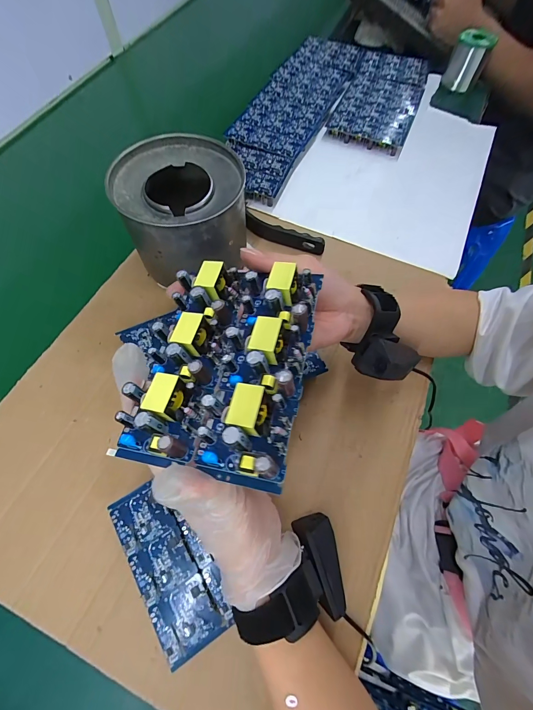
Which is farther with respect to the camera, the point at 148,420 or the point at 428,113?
the point at 428,113

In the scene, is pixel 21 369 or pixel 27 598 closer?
pixel 27 598

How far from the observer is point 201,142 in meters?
0.35

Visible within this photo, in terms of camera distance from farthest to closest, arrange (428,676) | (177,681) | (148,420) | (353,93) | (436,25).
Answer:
1. (436,25)
2. (353,93)
3. (428,676)
4. (177,681)
5. (148,420)

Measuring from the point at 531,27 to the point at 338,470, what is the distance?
33.77 inches

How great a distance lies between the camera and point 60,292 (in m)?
0.46

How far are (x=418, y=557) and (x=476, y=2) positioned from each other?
112.7cm

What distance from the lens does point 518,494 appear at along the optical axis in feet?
0.87

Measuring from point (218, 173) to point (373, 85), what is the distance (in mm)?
484

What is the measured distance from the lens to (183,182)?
395mm

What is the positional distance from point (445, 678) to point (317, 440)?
0.34m

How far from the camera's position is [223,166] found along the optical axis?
351 millimetres

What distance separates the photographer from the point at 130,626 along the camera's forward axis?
24.3 cm

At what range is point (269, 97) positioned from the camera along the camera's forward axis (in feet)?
1.87

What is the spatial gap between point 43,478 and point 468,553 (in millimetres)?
441

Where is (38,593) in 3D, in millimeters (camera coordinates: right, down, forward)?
(-194, 204, 252)

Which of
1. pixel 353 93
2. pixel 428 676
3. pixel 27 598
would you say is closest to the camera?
pixel 27 598

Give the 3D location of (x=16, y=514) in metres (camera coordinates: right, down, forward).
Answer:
(-0.231, 0.148, 0.275)

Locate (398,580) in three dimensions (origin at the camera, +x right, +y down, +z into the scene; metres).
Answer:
(0.173, 0.298, 0.387)

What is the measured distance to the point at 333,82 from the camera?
60.3 centimetres

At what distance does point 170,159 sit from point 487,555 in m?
0.55

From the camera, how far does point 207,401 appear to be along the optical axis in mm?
149
